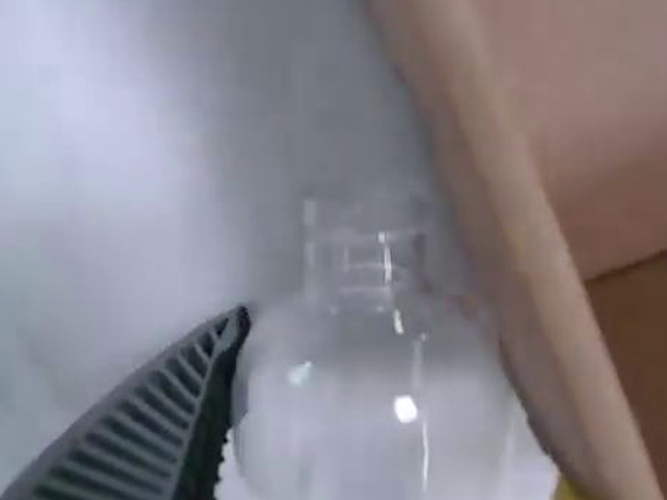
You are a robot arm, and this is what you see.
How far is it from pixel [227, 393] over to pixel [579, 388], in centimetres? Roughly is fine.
Straight line: 6 centimetres.
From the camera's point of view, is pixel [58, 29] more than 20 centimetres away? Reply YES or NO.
NO.
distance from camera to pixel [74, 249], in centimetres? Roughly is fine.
Looks like 12 centimetres.
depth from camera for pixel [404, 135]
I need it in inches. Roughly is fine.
5 inches.
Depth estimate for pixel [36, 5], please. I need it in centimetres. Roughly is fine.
Maybe 11 centimetres.
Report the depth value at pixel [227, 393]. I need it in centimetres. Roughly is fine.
Estimated at 11 centimetres.
